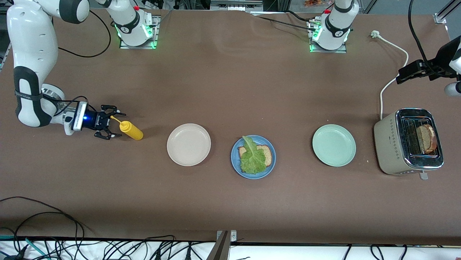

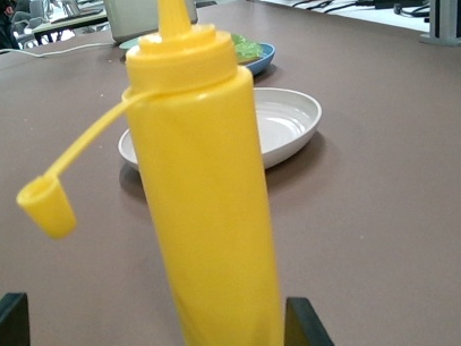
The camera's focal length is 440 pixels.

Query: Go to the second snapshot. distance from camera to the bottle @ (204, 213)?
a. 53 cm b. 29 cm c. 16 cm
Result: c.
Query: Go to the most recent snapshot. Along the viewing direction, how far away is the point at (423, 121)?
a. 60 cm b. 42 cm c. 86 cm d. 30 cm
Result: b.
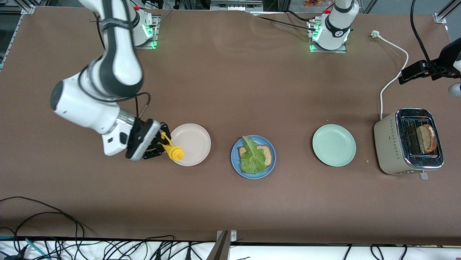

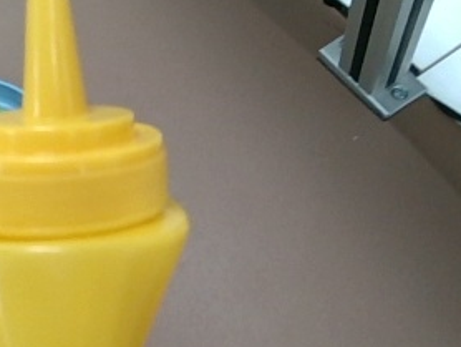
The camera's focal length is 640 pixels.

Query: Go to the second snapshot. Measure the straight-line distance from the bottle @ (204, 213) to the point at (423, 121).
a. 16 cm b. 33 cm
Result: b.
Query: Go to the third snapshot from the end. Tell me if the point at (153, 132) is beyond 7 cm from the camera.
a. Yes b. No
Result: a.
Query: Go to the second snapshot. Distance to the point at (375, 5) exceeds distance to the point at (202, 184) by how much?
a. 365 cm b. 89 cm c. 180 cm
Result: b.
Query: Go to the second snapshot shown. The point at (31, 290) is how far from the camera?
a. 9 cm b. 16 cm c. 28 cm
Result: c.
